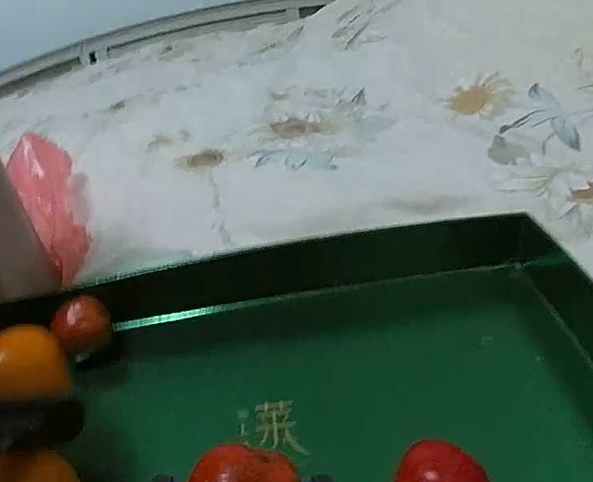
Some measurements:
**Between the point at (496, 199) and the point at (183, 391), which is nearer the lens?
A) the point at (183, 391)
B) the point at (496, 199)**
A

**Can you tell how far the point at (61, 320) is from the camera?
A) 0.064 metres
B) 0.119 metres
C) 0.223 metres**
C

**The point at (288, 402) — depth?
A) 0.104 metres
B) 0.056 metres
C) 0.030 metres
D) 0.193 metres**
D

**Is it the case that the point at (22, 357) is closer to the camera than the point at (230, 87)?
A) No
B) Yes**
B

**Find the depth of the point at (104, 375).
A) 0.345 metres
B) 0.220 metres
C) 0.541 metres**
B

